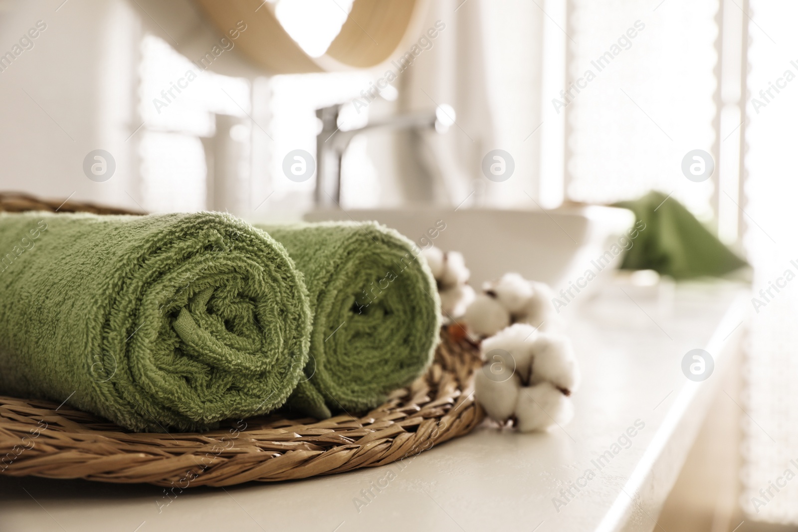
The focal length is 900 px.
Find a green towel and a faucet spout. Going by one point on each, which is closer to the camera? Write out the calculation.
Green towel: pixel (361, 312), depth ≈ 59.3 cm
Faucet spout: pixel (341, 140), depth ≈ 106.6 cm
Depths: 59.3 < 106.6
Closer: green towel
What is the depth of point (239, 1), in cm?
93.4
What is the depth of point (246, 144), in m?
1.024
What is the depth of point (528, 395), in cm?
58.4
